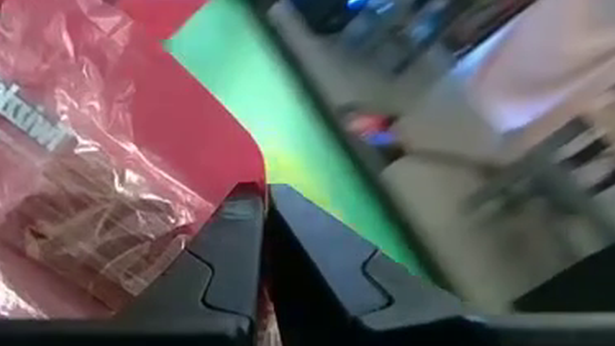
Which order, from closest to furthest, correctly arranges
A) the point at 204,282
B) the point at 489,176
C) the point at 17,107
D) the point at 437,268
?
the point at 204,282
the point at 17,107
the point at 437,268
the point at 489,176

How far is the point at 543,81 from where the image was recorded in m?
3.92

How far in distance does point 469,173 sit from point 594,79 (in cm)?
107.9

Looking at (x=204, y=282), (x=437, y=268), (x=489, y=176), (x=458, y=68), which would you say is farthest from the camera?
(x=458, y=68)

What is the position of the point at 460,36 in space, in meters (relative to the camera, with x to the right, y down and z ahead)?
(1.052, -0.959, 3.865)

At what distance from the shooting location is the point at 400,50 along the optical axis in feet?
12.41

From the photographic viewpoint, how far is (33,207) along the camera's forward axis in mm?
102

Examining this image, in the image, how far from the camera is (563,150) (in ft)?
10.43

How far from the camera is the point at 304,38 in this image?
128.16 inches

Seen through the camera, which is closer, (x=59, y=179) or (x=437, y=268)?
(x=59, y=179)

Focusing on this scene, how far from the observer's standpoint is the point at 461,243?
284.5 centimetres

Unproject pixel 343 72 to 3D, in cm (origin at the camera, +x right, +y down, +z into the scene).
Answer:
(20.8, -60.4, 324.2)

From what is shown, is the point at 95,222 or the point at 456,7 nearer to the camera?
the point at 95,222

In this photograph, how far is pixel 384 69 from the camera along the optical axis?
377.7 cm

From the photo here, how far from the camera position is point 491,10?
12.508ft

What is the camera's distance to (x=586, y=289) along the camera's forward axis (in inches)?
99.75

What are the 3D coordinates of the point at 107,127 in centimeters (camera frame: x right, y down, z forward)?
(-4.2, -1.0, 10.8)

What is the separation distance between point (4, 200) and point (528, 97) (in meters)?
4.21

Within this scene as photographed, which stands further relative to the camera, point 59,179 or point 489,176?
point 489,176

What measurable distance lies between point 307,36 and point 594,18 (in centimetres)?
193.4

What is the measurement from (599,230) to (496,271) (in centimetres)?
58.8

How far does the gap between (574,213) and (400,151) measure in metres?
1.48

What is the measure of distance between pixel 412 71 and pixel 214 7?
3.34m
